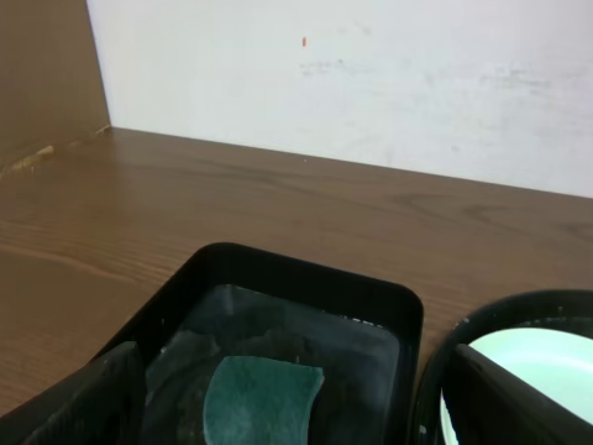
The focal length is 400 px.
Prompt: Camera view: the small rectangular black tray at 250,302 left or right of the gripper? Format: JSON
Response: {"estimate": "left"}

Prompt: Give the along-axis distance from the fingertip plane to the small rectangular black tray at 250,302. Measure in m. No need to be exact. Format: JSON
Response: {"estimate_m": 0.21}

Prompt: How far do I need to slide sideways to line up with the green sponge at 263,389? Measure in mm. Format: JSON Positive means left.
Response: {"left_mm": 19}

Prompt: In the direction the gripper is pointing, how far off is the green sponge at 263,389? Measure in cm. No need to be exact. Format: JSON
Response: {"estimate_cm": 10}

